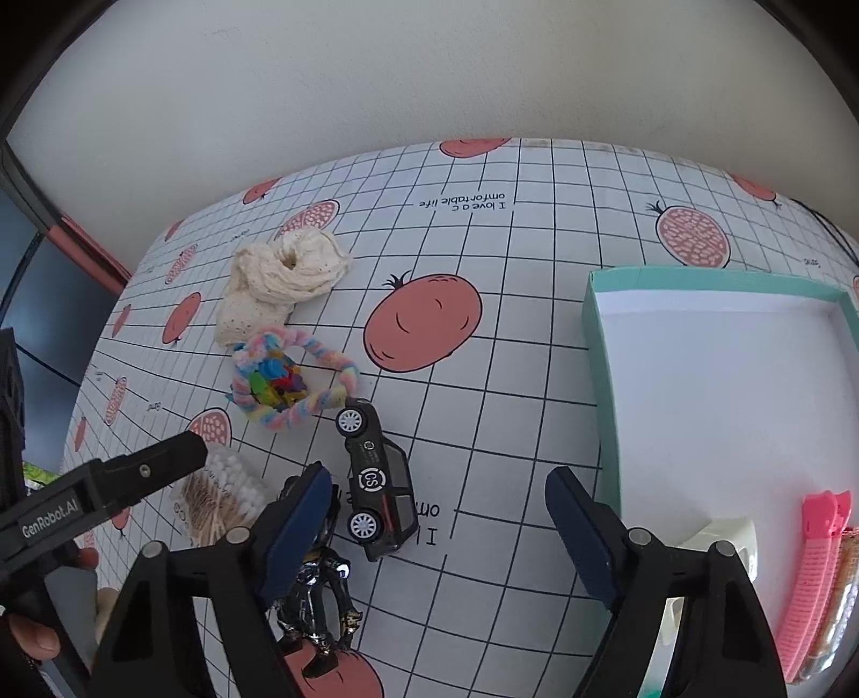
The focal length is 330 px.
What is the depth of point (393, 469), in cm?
12.9
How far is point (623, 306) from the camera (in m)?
0.143
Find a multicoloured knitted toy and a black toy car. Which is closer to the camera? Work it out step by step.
Multicoloured knitted toy: at (257, 398), depth: about 15.3 cm
Black toy car: at (383, 520), depth: about 11.7 cm
Comparison: 11.7 < 15.3
Closer: black toy car
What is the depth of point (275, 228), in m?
0.281
